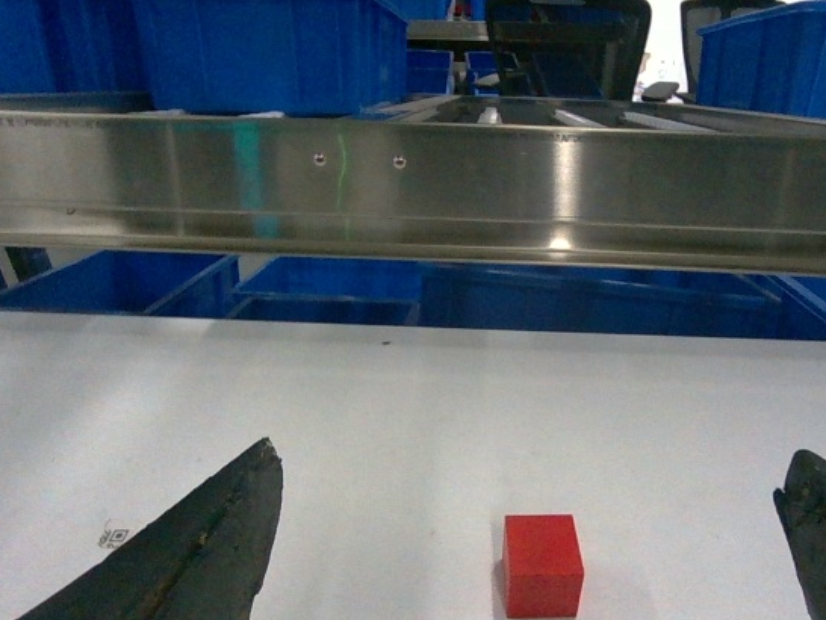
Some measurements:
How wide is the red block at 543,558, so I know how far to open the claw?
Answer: My estimate is 3.5 centimetres.
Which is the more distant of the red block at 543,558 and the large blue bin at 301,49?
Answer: My answer is the large blue bin.
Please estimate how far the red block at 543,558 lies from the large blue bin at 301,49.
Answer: About 80.0 centimetres, straight-line.
